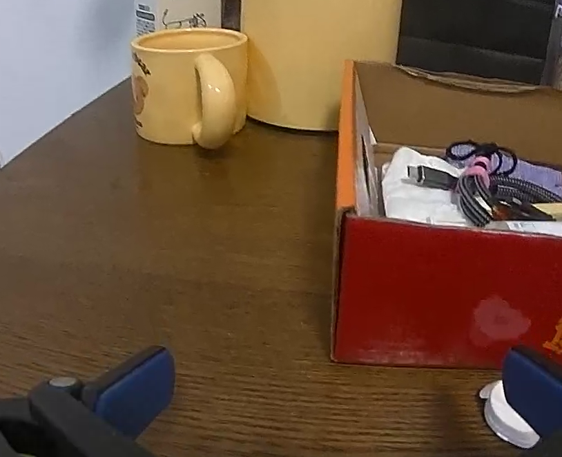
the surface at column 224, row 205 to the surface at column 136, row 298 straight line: 9.7 centimeters.
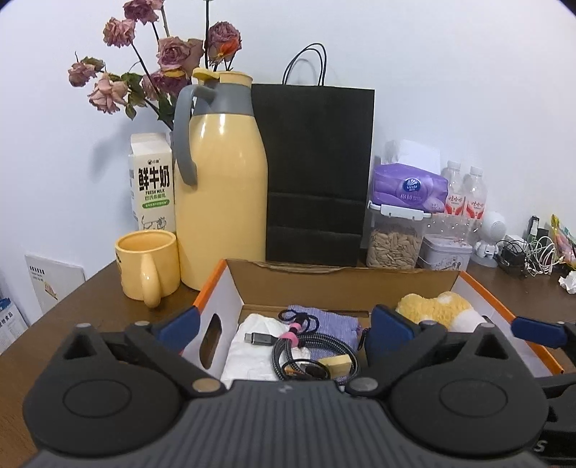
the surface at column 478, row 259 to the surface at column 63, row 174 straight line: 120.2 centimeters.
